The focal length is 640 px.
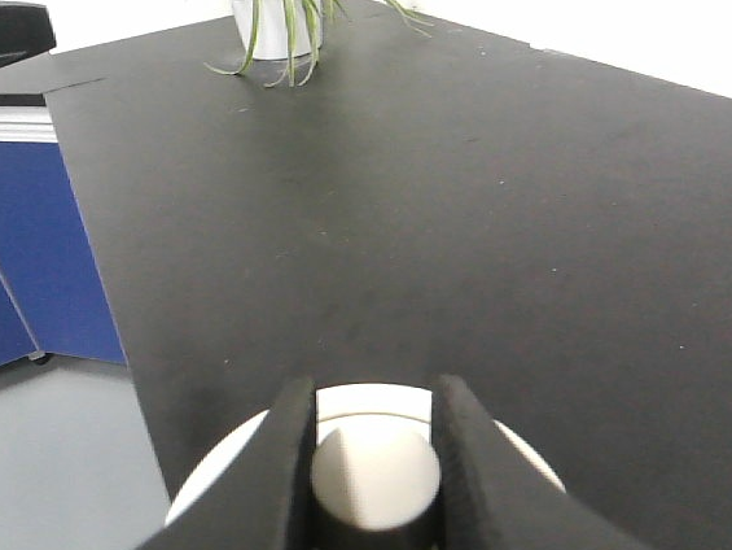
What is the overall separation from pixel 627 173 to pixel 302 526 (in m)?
0.64

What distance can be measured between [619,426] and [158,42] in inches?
51.17

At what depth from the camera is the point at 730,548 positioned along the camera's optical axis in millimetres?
316

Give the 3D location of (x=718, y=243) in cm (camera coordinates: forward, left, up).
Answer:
(53.5, -29.3, 2.7)

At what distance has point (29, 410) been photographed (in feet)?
5.13

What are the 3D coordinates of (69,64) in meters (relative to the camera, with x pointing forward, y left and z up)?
(1.296, 0.597, 0.425)

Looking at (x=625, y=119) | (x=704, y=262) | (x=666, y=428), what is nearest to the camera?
(x=666, y=428)

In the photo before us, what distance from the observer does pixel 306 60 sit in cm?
113.1

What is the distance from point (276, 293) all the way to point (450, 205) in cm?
20.5

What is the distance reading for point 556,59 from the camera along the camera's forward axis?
0.99 m

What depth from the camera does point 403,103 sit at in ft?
2.94

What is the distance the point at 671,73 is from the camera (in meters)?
0.85

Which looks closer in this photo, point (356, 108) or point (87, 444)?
point (356, 108)

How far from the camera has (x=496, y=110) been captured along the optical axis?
2.740ft

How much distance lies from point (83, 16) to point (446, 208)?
1.13 meters

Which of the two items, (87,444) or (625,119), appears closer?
(625,119)

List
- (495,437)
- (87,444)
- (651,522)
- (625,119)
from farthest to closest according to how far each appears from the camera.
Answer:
(87,444)
(625,119)
(651,522)
(495,437)

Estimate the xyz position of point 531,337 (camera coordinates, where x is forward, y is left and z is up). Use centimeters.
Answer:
(45.8, -11.8, -4.5)

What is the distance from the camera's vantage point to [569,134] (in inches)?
29.47

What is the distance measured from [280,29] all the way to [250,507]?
3.733ft

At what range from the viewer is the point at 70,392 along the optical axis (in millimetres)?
1605

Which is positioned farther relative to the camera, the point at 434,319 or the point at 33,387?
the point at 33,387

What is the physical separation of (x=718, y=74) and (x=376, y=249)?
1.707ft
